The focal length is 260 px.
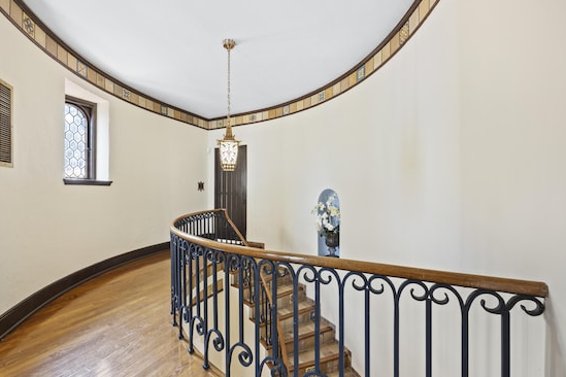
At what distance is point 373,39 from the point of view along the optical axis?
2.83 meters

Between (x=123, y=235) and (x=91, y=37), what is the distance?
2.67 m

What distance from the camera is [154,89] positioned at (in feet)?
13.5

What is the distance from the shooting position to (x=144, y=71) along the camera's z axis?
11.4ft

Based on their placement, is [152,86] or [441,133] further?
[152,86]

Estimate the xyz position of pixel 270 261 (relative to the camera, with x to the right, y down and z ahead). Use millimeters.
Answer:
(-74, 391, 1414)

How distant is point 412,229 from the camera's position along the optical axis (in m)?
2.27

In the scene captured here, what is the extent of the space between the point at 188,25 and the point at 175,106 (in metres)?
2.86

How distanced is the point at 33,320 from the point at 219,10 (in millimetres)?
3191

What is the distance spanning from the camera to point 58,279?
2.72 metres

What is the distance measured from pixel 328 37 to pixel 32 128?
10.00ft

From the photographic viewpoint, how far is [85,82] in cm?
325

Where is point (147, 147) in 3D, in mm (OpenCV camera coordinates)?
(-2377, -710, 4479)

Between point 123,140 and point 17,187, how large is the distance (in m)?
1.95

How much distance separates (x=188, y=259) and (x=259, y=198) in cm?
349

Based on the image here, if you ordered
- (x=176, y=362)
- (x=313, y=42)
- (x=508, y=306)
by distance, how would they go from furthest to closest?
(x=313, y=42)
(x=176, y=362)
(x=508, y=306)

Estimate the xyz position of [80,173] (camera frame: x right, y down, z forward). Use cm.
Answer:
(-281, -21, 349)

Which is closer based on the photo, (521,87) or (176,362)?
(521,87)

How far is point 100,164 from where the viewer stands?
3641mm

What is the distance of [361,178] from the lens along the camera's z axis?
328cm

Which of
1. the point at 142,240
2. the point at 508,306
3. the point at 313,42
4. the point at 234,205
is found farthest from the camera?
the point at 234,205

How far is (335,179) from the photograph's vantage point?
12.6 feet

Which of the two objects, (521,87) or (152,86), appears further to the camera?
(152,86)
